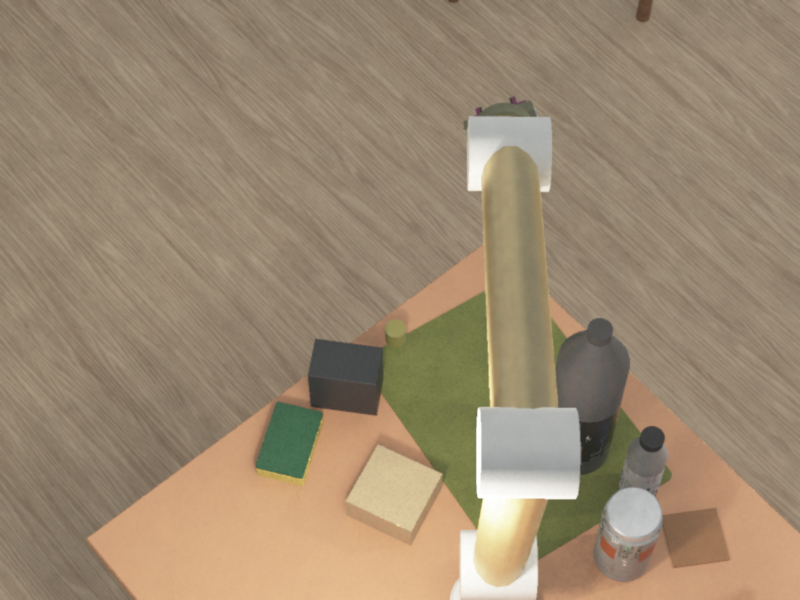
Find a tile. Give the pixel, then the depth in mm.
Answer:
(695, 537), 2217 mm

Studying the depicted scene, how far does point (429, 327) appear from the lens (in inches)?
93.48

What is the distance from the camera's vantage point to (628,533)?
206.9 cm

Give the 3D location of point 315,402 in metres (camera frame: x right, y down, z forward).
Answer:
(-0.112, 0.136, 2.297)

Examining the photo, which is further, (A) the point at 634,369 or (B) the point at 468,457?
(A) the point at 634,369

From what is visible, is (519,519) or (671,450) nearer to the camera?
(519,519)

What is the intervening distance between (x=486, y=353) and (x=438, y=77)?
1.13 meters

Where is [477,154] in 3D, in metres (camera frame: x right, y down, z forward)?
(0.083, -0.155, 1.838)

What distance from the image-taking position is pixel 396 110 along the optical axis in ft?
10.91

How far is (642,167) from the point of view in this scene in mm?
3258

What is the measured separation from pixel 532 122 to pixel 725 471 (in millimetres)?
652

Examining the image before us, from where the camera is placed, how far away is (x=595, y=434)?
2.16m

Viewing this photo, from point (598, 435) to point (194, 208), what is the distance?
1266 millimetres

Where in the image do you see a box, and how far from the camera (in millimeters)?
(394, 494), 2198 millimeters

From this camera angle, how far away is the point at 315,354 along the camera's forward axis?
2.25 metres

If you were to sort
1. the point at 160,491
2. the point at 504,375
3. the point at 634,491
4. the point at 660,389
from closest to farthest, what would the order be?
the point at 504,375 < the point at 634,491 < the point at 160,491 < the point at 660,389

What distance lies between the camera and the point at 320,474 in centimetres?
226.4

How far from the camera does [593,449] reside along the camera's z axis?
2.20 metres

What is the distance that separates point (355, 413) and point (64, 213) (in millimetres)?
1102
